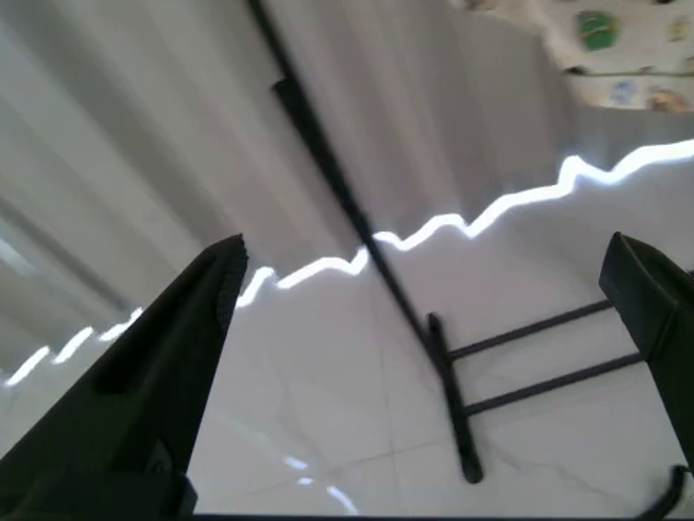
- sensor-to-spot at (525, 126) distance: 114cm
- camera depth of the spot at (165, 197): 122cm
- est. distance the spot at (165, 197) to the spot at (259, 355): 47cm
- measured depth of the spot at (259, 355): 127cm
